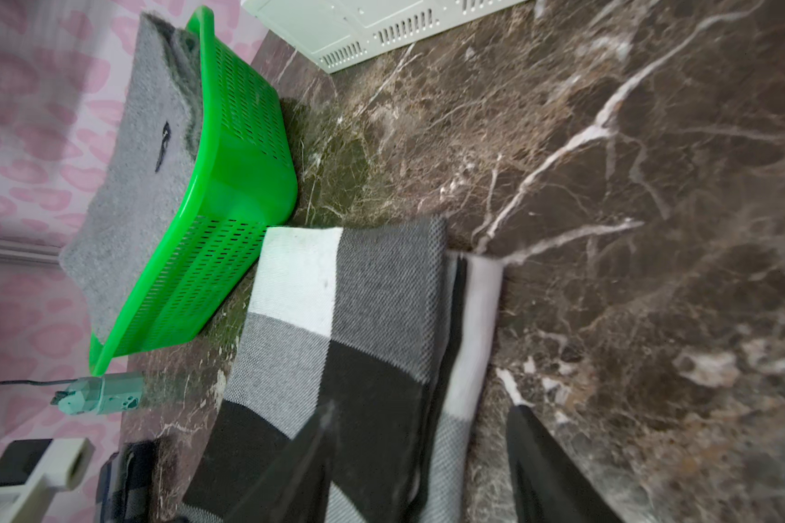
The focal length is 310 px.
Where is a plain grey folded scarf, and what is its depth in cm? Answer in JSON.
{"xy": [139, 166], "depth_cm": 34.9}
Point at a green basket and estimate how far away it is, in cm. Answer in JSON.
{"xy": [238, 166], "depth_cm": 25.2}
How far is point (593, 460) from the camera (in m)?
0.127
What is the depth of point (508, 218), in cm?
16.9
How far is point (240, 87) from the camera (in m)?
0.310
